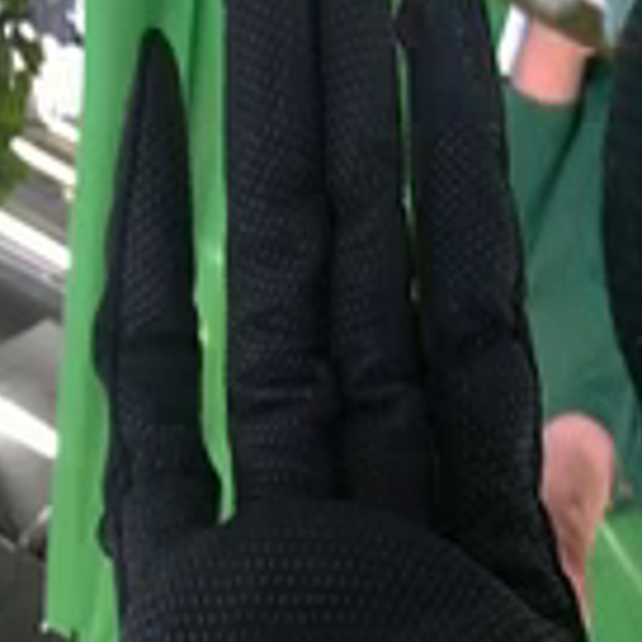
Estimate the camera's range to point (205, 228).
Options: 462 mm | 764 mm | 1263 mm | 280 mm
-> 1263 mm
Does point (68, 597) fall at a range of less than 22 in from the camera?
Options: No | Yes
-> No
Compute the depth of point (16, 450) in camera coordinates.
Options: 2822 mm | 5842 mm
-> 2822 mm
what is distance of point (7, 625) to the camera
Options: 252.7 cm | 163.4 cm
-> 252.7 cm
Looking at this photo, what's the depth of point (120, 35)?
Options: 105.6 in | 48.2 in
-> 48.2 in
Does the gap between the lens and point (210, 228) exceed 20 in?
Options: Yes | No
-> Yes
